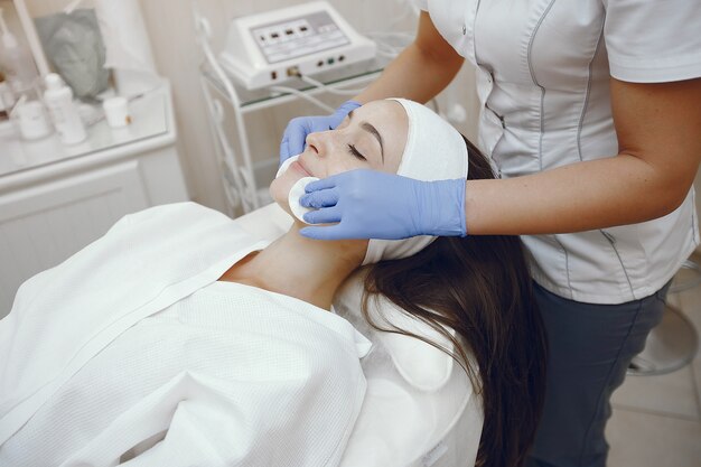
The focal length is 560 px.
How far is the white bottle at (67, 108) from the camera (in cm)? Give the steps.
Endpoints: (50, 72), (76, 144)
Physical span ≈ 20.4 cm
Span in pixels = sqrt((76 - 50)^2 + (144 - 72)^2) = 77 px
Distance = focal length * physical span / span in pixels = 560 * 20.4 / 77 = 148.4 cm
